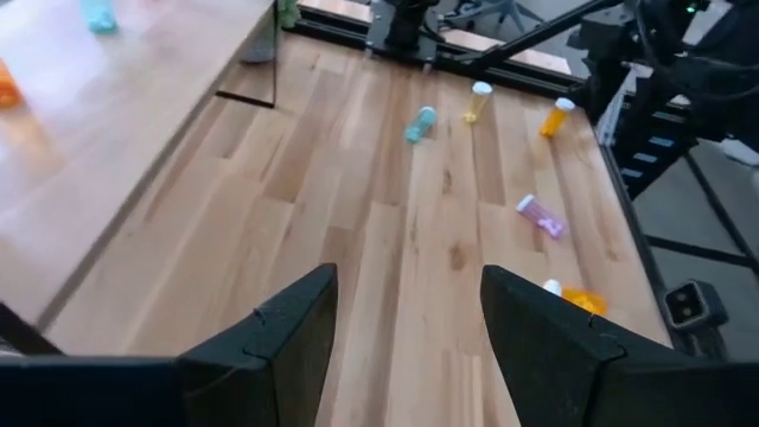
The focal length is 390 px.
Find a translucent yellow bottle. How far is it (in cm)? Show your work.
Location: (480, 89)
Endpoints: (466, 121), (485, 83)
Apparent size = √((485 − 466)² + (121 − 83)²) = 42 px
Actual size ≈ 6.3 cm
Distance from the camera = focal length × actual size / apparent size = 390 × 6.3 / 42 = 58.5 cm
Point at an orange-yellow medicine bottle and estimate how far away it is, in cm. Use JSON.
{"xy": [565, 106], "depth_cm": 58.8}
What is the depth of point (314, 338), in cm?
7.9
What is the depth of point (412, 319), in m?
0.39
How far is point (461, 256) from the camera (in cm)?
44.2
